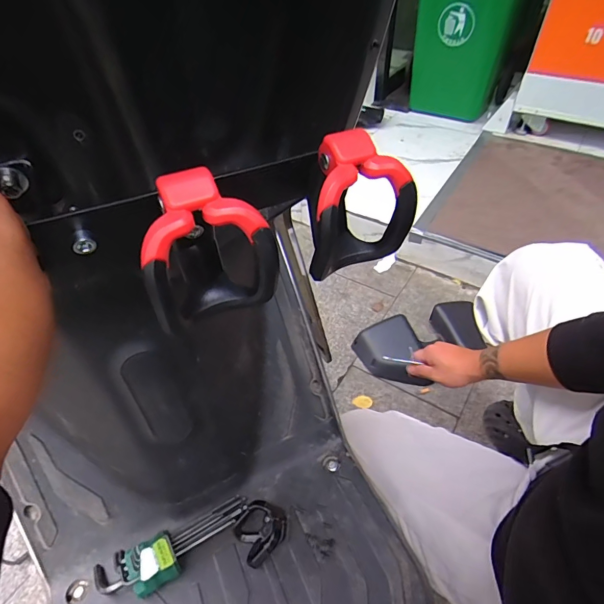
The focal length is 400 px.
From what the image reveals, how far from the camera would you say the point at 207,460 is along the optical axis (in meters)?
0.505

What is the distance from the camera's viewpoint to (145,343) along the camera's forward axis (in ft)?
1.279

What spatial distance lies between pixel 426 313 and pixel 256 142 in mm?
1041

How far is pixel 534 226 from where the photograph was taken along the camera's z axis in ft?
4.703

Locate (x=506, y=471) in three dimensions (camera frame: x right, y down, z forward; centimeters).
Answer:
(29.9, 24.7, 58.7)

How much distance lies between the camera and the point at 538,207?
1466mm

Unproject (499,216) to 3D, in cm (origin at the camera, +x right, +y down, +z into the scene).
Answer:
(69.2, -30.2, 141.3)

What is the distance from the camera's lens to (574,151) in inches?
65.95

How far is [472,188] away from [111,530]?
153.1cm

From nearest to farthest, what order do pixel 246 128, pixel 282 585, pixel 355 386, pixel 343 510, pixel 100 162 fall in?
pixel 100 162 → pixel 246 128 → pixel 282 585 → pixel 343 510 → pixel 355 386

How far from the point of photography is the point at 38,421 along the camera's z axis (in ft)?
1.584

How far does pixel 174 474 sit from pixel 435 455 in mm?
390

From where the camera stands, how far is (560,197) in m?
1.503

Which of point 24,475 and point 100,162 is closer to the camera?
point 100,162

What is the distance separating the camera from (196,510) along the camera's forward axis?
0.539 meters

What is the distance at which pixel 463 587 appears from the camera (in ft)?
1.707

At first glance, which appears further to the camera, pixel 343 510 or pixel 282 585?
pixel 343 510

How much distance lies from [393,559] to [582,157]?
1.807 m

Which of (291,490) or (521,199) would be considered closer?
(291,490)

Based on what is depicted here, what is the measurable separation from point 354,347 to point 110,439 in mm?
789

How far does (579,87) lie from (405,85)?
0.901 metres

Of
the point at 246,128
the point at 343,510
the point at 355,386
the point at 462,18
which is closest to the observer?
the point at 246,128

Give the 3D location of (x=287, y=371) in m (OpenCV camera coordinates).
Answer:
(-0.021, 0.101, 0.585)
